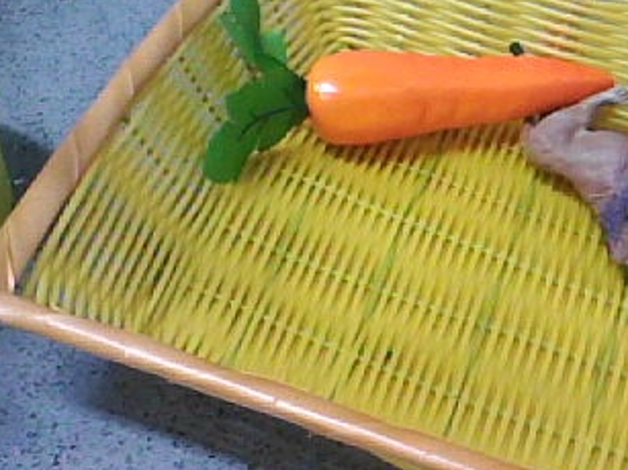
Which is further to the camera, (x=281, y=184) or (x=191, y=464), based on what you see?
(x=281, y=184)

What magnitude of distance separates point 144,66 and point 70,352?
11.4 centimetres

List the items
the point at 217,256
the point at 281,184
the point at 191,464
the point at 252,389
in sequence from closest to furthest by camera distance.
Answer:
the point at 252,389 < the point at 191,464 < the point at 217,256 < the point at 281,184

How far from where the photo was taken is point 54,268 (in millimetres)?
350

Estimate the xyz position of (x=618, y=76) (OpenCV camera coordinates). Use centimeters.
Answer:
(14.2, -7.4, 46.7)

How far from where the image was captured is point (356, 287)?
40.6 centimetres

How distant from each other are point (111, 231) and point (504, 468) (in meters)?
0.178

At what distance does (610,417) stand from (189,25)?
9.07 inches

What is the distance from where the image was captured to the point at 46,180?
359 millimetres

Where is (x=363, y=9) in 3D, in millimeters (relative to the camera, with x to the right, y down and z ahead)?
(25, -111, 502)

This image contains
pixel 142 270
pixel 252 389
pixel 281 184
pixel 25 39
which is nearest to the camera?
pixel 252 389

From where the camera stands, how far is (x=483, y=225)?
429mm

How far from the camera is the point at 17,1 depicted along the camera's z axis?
548 mm

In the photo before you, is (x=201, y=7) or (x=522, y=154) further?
(x=522, y=154)

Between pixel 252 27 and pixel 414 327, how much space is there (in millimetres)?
158

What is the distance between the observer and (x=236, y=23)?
0.445 meters

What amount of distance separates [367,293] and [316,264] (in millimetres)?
25

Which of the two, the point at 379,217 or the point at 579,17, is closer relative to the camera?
the point at 379,217

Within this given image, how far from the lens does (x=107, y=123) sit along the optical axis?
381 mm

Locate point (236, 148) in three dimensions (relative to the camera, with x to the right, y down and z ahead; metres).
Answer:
(-0.032, -0.036, 0.424)

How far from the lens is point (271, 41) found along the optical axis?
0.462 metres

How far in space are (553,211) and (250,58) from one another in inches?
5.86

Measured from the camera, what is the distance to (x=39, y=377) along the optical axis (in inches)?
14.95
